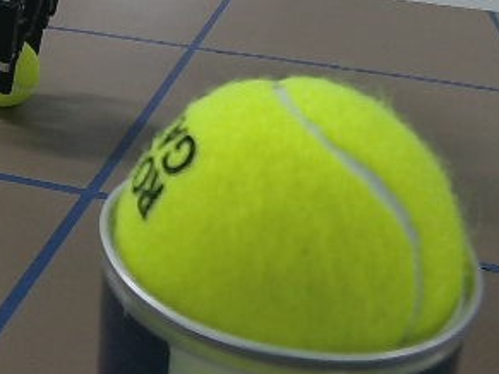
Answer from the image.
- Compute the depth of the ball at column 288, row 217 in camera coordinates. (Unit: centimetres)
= 13.3
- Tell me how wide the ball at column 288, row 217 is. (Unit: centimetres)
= 6.5
